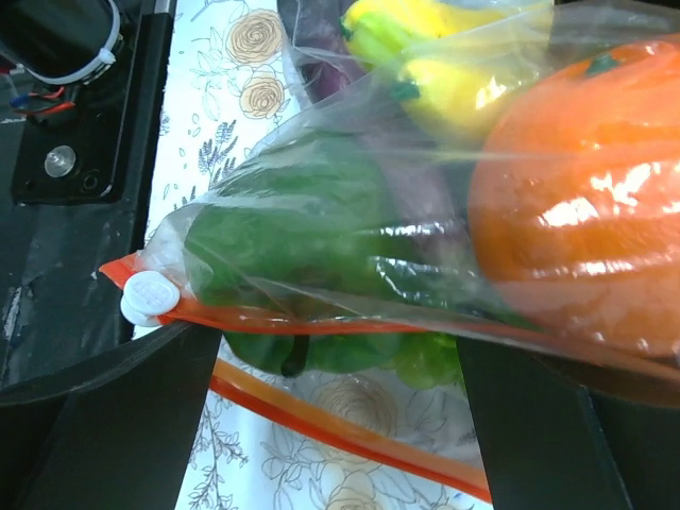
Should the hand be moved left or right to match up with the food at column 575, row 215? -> right
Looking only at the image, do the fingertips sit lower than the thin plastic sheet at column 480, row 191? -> yes
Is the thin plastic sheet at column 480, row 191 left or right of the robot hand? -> right
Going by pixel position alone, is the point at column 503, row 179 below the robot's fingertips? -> no
